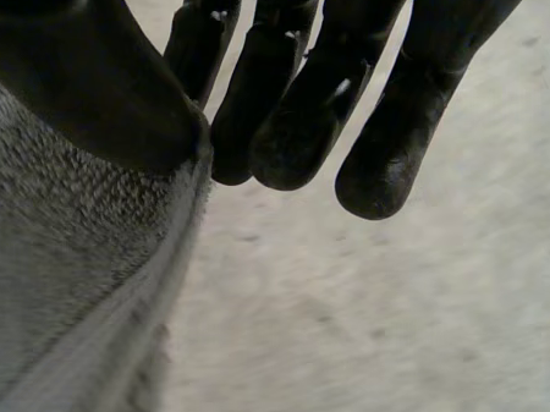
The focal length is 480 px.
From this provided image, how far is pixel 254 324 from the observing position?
551 millimetres

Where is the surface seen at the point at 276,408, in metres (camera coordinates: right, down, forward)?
(0.002, 0.223, 0.524)

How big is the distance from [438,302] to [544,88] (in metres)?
0.339

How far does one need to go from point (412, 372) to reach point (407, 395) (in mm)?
26

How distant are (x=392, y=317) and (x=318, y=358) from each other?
4.02 inches

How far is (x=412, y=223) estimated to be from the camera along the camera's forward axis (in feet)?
2.030

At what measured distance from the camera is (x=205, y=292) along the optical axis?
0.556 meters

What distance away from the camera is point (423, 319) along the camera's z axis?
1.900ft

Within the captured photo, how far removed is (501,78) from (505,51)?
0.138 ft

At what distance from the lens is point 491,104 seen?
2.230ft

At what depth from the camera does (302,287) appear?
1.877 feet

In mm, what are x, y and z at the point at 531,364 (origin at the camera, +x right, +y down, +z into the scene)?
(293, 183, 577)

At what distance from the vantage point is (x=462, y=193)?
0.640 meters

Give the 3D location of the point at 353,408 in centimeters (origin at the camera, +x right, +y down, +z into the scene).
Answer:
(8.7, 22.5, 53.6)

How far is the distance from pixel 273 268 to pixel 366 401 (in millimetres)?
180

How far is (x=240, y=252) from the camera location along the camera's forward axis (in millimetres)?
575

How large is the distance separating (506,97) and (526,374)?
1.173 feet

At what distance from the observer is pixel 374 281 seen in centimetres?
58.7
